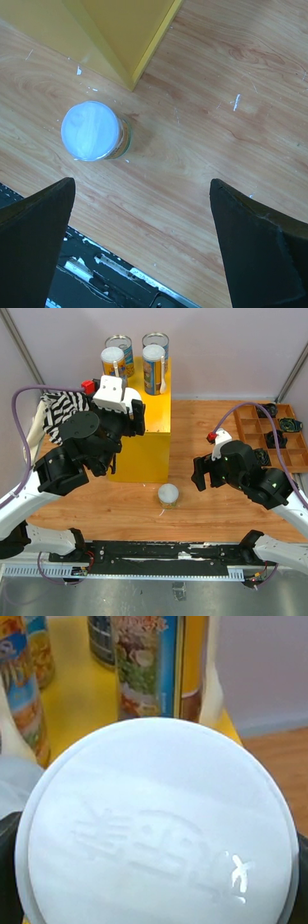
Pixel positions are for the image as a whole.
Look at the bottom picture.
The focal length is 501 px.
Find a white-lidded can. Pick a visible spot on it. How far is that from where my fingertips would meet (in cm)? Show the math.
Where the fingertips would meet: at (156, 831), depth ≈ 14.9 cm
White-lidded can: at (157, 860), depth ≈ 11.0 cm
Ahead = object depth - fingertip depth = 11.0 - 14.9 = -3.9 cm
Right of the fingertips ≈ 0.1 cm
Down from the fingertips ≈ 0.2 cm
Straight-line distance = sqrt(ahead^2 + right^2 + down^2) = sqrt((-3.9)^2 + 0.1^2 + 0.2^2) = 3.9 cm
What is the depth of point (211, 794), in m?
0.116
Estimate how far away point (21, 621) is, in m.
0.278
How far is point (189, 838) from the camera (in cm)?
11.2
